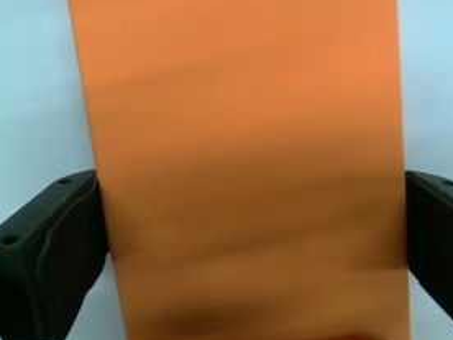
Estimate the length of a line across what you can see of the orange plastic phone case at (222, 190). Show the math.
Actual size ≈ 6.9 cm
Edge pixels: (103, 195), (402, 184)
Size in the image = sqrt((402 - 103)^2 + (195 - 184)^2) = 299 px
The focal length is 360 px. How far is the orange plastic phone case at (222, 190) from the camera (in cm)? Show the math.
Distance from the camera = focal length * actual size / size in the image = 360 * 6.9 / 299 = 8.3 cm
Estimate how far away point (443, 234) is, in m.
0.072
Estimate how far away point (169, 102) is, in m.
0.078
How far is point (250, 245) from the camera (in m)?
0.084
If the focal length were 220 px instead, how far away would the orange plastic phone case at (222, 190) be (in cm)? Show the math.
Distance from the camera = focal length * actual size / size in the image = 220 * 6.9 / 299 = 5.1 cm
